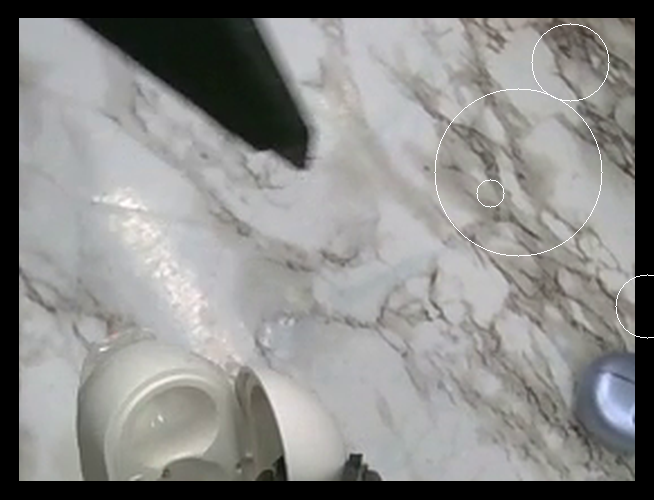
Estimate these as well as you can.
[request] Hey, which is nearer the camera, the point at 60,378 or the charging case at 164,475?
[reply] charging case at 164,475
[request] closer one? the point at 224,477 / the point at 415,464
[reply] point at 224,477
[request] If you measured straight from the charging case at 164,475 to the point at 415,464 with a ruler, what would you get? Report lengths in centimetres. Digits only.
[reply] 28.6
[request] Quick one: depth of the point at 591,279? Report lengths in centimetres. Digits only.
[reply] 46.0
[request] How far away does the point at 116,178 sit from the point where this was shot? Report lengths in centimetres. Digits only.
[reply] 45.4
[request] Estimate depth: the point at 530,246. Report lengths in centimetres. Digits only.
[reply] 46.3
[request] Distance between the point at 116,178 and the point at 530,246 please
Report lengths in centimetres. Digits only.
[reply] 21.4
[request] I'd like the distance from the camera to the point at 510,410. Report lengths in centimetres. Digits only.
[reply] 42.7
